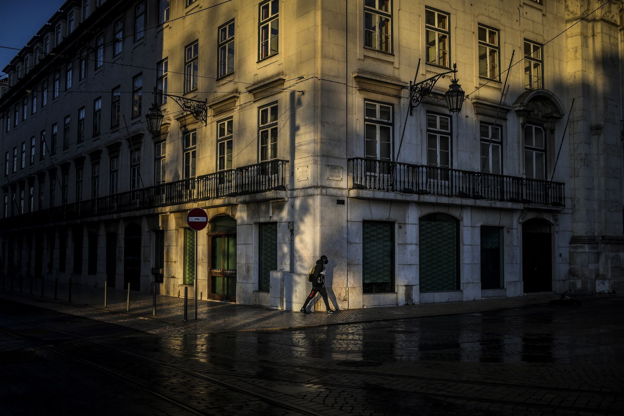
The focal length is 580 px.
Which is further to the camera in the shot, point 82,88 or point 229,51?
point 82,88

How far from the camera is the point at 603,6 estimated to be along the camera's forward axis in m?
26.8

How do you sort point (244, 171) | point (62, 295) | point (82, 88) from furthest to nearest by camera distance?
point (82, 88) > point (62, 295) > point (244, 171)

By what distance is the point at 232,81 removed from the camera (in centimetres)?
2231

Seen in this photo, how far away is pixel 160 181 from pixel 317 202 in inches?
465

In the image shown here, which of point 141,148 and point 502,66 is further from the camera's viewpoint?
point 141,148

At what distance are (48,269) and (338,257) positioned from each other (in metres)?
28.9

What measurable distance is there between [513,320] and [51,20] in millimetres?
39529

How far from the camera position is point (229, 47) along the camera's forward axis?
2281cm

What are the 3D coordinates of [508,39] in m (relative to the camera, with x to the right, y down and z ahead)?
(8.14, -7.00, 24.16)

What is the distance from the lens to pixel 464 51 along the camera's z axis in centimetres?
2248

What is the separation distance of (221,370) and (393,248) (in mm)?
11829

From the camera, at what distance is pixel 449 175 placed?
21.3 m

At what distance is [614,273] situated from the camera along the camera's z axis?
25.4 metres

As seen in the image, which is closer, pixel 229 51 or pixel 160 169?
pixel 229 51

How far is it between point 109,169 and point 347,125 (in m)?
18.3

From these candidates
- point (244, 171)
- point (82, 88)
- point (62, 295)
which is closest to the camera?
point (244, 171)

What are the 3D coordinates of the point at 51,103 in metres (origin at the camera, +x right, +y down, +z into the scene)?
(-18.79, -7.55, 42.03)

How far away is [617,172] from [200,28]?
1973 centimetres

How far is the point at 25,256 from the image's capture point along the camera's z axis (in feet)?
147

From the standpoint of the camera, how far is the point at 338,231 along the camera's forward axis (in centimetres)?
1845

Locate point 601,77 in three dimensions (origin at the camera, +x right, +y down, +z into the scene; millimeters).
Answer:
(13207, -5935, 26609)

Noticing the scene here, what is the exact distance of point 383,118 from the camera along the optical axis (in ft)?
66.0
